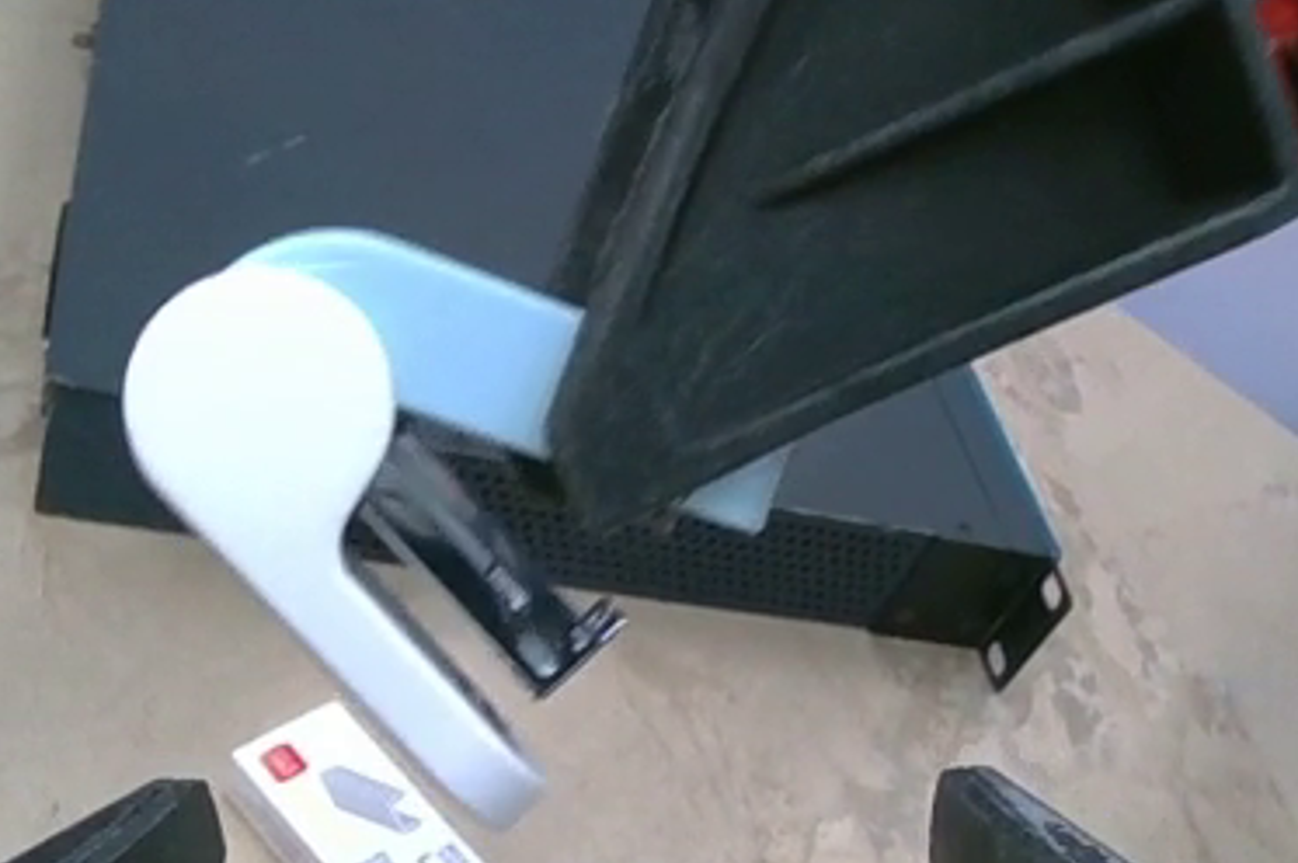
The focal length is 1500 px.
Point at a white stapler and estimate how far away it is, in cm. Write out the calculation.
Pixel: (349, 332)
Edges: (236, 263), (597, 645)
Apparent size = sqrt((597 - 236)^2 + (645 - 263)^2) = 526 px
Actual size: about 5.3 cm
Depth = focal length * actual size / apparent size = 1500 * 5.3 / 526 = 15.1 cm
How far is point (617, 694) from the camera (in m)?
0.402
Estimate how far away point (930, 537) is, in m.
0.434
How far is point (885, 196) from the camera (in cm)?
15.1
